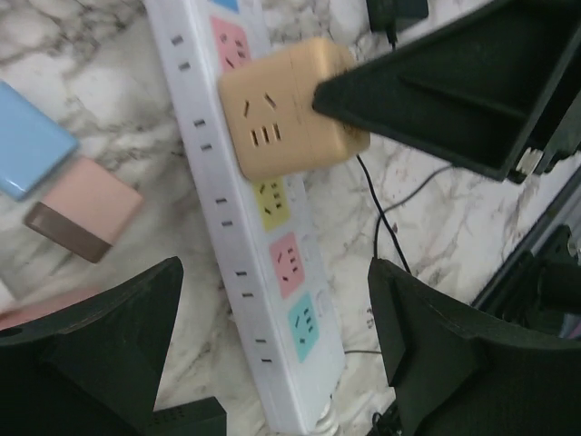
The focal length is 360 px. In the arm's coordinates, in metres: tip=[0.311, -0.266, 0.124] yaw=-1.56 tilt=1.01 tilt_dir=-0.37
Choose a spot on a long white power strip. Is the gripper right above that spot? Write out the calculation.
Long white power strip: pixel (263, 236)
Spot straight below the gripper: (231, 259)
Error right in the picture ≈ 0.015 m
Error up in the picture ≈ 0.013 m
Picture right, in the arm's axes = (cos(yaw), sin(yaw)) = (cos(-1.56), sin(-1.56)) = (0.011, -1.000)
Picture up, in the arm's axes = (-sin(yaw), cos(yaw)) = (1.000, 0.011)
Move = error right × picture right + error up × picture up = 0.015 × (0.011, -1.000) + 0.013 × (1.000, 0.011) = (0.013, -0.015) m
Target = tip + move = (0.311, -0.266) + (0.013, -0.015) = (0.324, -0.281) m
Distance to move = √(0.013² + (-0.015)²) = 0.01985 m
Lined up (within 0.02 m)? 0.01985 < 0.02, so yes
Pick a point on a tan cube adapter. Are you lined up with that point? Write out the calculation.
Tan cube adapter: pixel (281, 138)
Spot straight below the gripper: (231, 259)
Error right in the picture ≈ 0.010 m
Error up in the picture ≈ 0.059 m
Picture right, in the arm's axes = (cos(yaw), sin(yaw)) = (cos(-1.56), sin(-1.56)) = (0.011, -1.000)
Picture up, in the arm's axes = (-sin(yaw), cos(yaw)) = (1.000, 0.011)
Move = error right × picture right + error up × picture up = 0.010 × (0.011, -1.000) + 0.059 × (1.000, 0.011) = (0.059, -0.009) m
Target = tip + move = (0.311, -0.266) + (0.059, -0.009) = (0.370, -0.275) m
Distance to move = √(0.059² + (-0.009)²) = 0.060 m
Lined up (within 0.02 m)? 0.060 ≥ 0.02, so no
